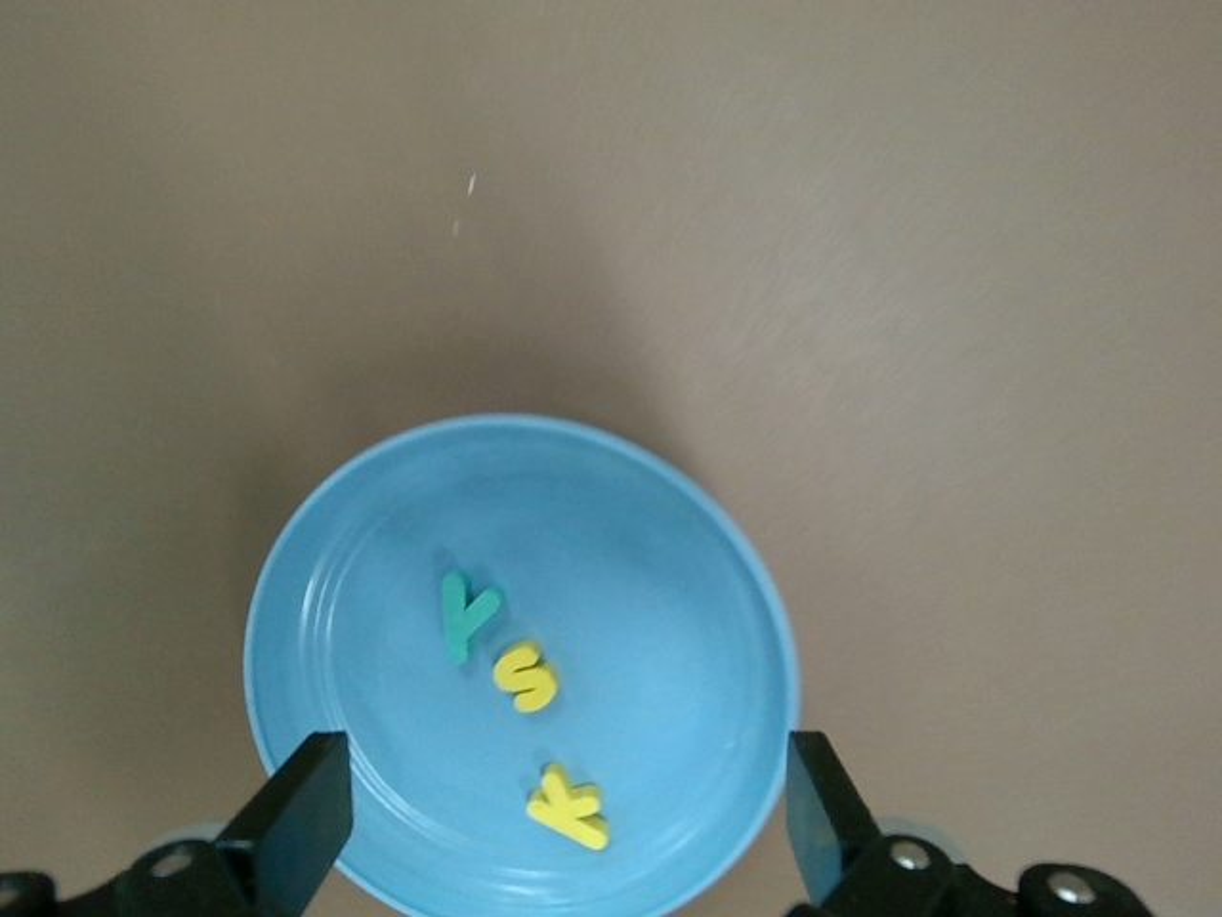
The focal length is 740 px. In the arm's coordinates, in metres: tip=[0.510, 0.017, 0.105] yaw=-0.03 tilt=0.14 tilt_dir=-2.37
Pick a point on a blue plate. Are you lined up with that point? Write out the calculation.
Blue plate: pixel (621, 568)
Spot straight below the gripper: (620, 576)
Gap right in the image ≈ 0.001 m
Gap up in the image ≈ 0.003 m
Image right, in the arm's axes = (cos(yaw), sin(yaw)) = (cos(-0.03), sin(-0.03)) = (1.000, -0.030)
Image up, in the arm's axes = (-sin(yaw), cos(yaw)) = (0.030, 1.000)
Move = gap right × image right + gap up × image up = 0.001 × (1.000, -0.030) + 0.003 × (0.030, 1.000) = (0.001, 0.003) m
New position = tip + move = (0.510, 0.017) + (0.001, 0.003) = (0.511, 0.020) m
Length of the move = √(0.001² + 0.003²) = 0.003 m
Lined up (within 0.02 m)? 0.003 < 0.02, so yes
